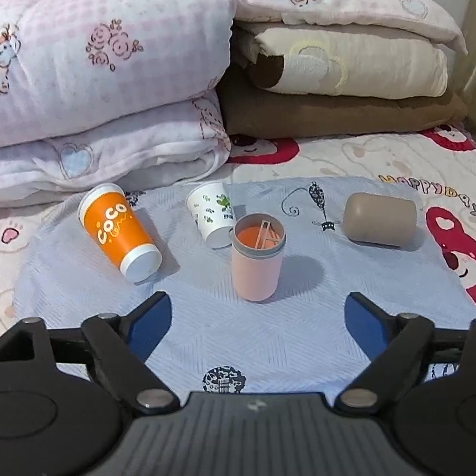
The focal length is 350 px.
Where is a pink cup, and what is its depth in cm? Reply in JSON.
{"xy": [256, 243], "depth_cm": 38.7}
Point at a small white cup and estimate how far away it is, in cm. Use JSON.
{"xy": [210, 207], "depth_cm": 49.0}
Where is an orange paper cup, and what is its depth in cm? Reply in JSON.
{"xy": [109, 220], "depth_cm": 44.2}
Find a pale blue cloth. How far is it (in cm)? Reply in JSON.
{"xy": [290, 341], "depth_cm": 41.0}
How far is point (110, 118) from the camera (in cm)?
51.8
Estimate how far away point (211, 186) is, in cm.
50.8
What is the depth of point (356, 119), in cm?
74.1
